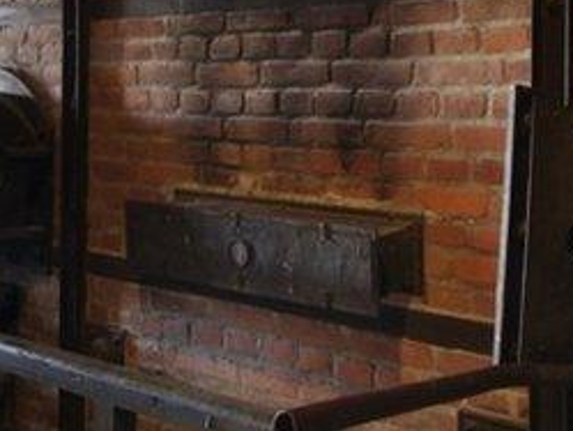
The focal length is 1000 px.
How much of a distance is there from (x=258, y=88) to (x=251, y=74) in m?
0.05

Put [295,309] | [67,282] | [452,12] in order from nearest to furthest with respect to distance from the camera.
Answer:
[452,12]
[295,309]
[67,282]

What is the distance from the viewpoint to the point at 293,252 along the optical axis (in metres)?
2.67

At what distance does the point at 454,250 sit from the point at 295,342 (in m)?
0.63

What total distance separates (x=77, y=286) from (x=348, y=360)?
3.87 ft

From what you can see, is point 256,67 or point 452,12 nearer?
point 452,12

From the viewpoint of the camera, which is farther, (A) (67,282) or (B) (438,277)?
(A) (67,282)

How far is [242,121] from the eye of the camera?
9.68 ft

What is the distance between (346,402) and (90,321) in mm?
2322

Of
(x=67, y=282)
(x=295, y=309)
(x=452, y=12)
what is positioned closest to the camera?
(x=452, y=12)

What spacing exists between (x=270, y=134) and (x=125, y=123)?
2.16ft

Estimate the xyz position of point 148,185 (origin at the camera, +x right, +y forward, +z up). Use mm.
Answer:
(-447, 3263, 101)

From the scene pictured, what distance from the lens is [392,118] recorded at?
2.56 m

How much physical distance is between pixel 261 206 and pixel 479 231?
2.29 feet

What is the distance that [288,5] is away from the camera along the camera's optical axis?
2.76 meters

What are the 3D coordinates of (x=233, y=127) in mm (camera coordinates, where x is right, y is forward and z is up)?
(-157, 2980, 264)

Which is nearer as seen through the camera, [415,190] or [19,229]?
[415,190]

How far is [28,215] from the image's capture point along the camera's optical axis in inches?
141

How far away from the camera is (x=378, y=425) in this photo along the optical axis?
2769 mm

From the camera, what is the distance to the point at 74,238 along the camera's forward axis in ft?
11.4

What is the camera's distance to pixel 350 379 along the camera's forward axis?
276 centimetres

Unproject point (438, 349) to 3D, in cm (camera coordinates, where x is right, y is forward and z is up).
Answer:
(39, 253, -33)

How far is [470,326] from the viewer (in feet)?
8.06
